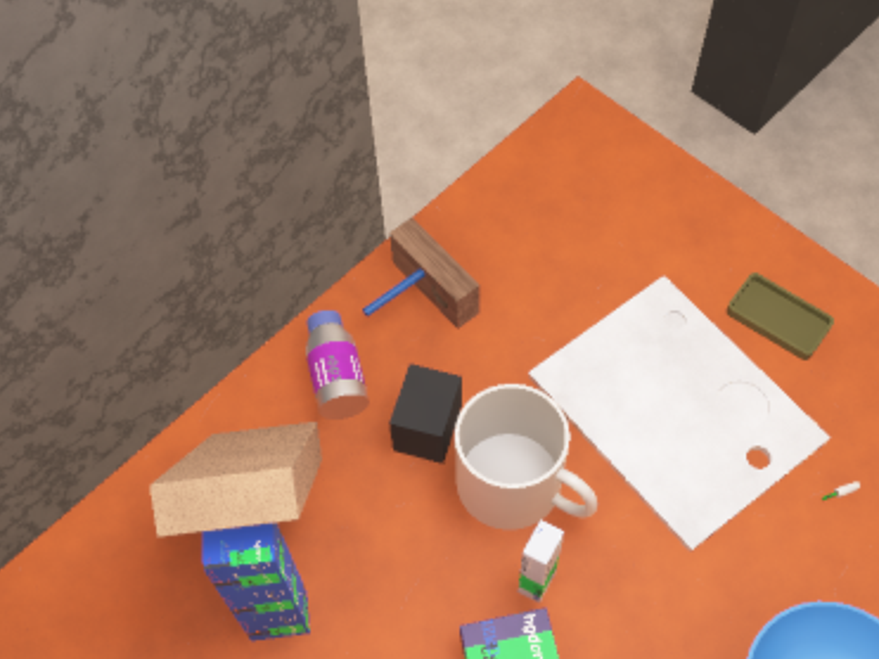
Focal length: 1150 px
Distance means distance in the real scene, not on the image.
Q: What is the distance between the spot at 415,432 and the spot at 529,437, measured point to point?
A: 10.5 cm
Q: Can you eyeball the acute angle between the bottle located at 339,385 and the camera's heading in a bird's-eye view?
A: 11 degrees
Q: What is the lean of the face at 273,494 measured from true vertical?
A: 58 degrees
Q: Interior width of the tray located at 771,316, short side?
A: 4.1 cm
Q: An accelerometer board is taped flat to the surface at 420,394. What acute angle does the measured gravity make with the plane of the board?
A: 90 degrees
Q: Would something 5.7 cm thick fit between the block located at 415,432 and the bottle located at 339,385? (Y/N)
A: N
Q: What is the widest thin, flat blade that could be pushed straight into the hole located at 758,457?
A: 2.1 cm
